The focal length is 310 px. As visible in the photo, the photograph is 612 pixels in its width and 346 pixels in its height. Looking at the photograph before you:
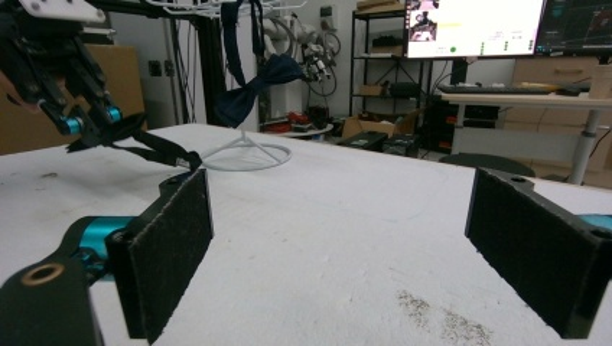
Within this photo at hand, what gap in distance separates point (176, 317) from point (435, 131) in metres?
2.958

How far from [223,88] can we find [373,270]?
58.40 inches

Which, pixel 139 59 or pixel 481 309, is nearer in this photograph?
pixel 481 309

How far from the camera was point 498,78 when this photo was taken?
2652 millimetres

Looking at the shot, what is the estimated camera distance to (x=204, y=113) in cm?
160.1

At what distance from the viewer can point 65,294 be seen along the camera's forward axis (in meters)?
0.049

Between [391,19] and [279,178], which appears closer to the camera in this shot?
[279,178]

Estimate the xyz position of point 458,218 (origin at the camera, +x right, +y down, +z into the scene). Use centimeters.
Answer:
(14.0, 4.2, 28.7)

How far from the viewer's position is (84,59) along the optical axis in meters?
0.334

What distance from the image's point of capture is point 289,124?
3.060 m

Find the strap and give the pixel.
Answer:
[155, 150]

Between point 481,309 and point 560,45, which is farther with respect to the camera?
point 560,45

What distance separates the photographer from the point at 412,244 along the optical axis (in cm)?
24.8

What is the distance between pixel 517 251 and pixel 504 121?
100.53 inches

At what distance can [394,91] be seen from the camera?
293.7 cm

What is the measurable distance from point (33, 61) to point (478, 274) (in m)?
0.424

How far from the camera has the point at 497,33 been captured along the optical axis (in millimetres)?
1496

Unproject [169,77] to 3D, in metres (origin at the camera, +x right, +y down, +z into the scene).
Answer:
(-0.924, -0.648, 2.122)
